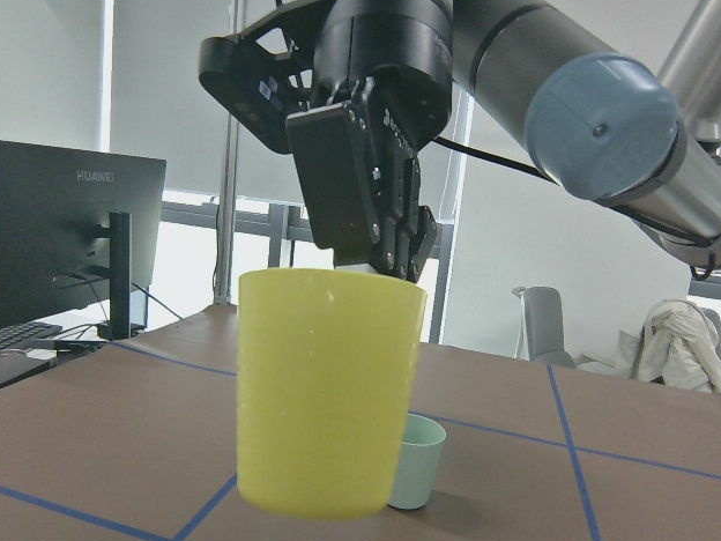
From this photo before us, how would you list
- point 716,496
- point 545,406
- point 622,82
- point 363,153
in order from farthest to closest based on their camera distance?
point 545,406
point 716,496
point 622,82
point 363,153

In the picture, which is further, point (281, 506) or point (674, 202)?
point (674, 202)

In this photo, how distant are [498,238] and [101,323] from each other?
1290 millimetres

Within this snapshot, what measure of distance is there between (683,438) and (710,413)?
0.191 m

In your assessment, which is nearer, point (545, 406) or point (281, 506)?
point (281, 506)

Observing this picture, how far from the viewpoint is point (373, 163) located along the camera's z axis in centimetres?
25.1

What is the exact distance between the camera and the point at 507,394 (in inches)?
39.07

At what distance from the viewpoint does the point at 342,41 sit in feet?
0.871

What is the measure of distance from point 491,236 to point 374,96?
167.8cm

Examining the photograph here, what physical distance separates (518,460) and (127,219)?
0.842m

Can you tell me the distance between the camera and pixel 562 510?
638mm

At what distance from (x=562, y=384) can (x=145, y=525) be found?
0.839 metres

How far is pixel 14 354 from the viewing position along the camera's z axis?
967mm

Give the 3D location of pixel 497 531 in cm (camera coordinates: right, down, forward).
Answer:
(14.8, 28.2, 57.9)

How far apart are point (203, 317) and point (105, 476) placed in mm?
663

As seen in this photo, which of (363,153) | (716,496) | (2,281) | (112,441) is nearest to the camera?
(363,153)

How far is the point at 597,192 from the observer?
12.73 inches

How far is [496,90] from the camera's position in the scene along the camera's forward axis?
33.0 centimetres

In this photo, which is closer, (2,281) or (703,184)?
(703,184)

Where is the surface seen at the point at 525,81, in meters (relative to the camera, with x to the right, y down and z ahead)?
(0.096, -0.111, 0.314)

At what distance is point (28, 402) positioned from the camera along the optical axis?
0.729 metres

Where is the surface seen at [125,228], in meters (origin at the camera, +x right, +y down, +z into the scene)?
(-0.468, -0.084, 1.068)

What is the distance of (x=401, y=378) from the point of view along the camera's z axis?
0.208 metres
